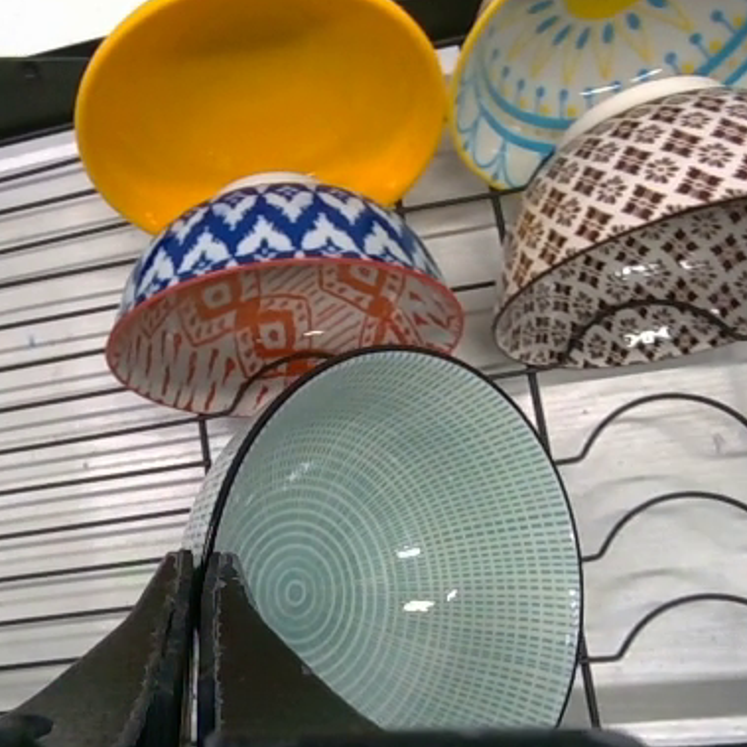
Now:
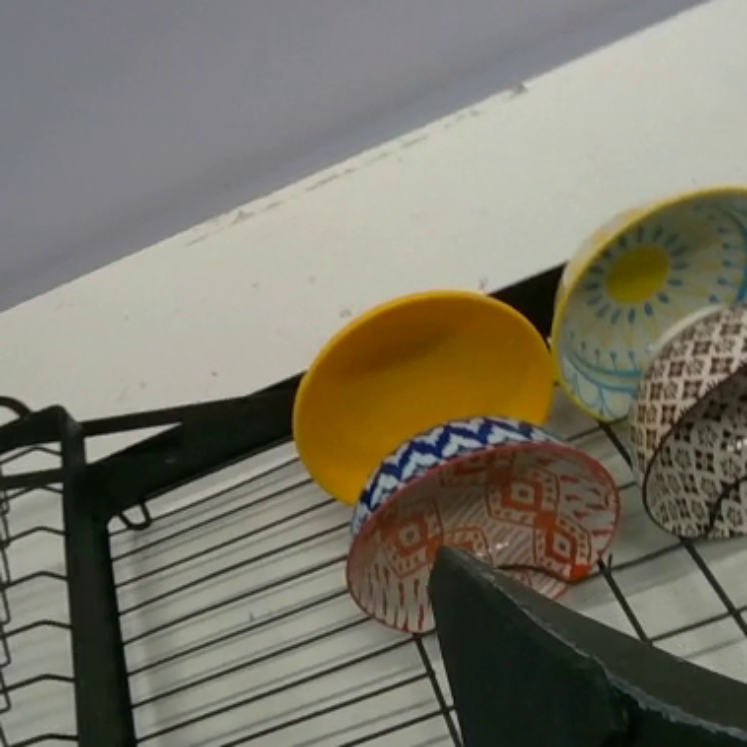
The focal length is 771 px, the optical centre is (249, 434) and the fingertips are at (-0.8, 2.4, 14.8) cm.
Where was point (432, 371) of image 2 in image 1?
[291, 75]
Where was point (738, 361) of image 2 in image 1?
[666, 205]
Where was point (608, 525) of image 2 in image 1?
[444, 345]
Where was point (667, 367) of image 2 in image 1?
[579, 172]
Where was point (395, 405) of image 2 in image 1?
[234, 111]
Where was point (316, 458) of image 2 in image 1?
[111, 171]
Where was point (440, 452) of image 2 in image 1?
[235, 245]
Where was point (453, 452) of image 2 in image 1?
[252, 250]
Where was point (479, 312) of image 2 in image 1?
[362, 9]
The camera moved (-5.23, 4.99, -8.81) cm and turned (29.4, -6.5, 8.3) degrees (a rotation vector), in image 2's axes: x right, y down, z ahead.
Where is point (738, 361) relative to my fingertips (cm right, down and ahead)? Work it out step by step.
Match in image 1: (666, 205)
Lens distortion: small
Corrected for the turn = (666, 205) rotated by (-29.4, 6.5, -8.3) degrees = (759, 540)
Disparity in y = 540 − 361 = 179 px
Pixels from centre = 540 − 434 = 106 px
Depth = (focal length × move down − pixels from centre × move ahead) ÷ disparity = (771 × 4.99 − 106 × (-8.81)) ÷ 179 = (3847.29 − (-933.86)) ÷ 179 = 4781.15 ÷ 179 = 26.7 cm
Right of the camera ≈ 17.2 cm
Down from the camera ≈ -2.5 cm
From the fingertips = (right, down, depth) − fingertips = (17.2, -2.5, 26.7) − (-0.8, 2.4, 14.8) = (18.0, -4.9, 11.9) cm
Between the fingers? no
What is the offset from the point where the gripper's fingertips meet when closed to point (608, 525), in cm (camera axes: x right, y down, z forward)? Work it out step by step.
Match in image 1: (444, 345)
Lens distortion: small
Corrected for the turn = (444, 345) rotated by (-29.4, 6.5, -8.3) degrees = (573, 723)
Disparity in y = 723 − 525 = 198 px
Pixels from centre = 723 − 434 = 289 px
Depth = (focal length × move down − pixels from centre × move ahead) ÷ disparity = (771 × 4.99 − 289 × (-8.81)) ÷ 198 = (3847.29 − (-2546.09)) ÷ 198 = 6393.38 ÷ 198 = 32.3 cm
Right of the camera ≈ 15.2 cm
Down from the camera ≈ 3.9 cm
From the fingertips = (right, down, depth) − fingertips = (15.2, 3.9, 32.3) − (-0.8, 2.4, 14.8) = (16.0, 1.5, 17.5) cm
Between the fingers? no
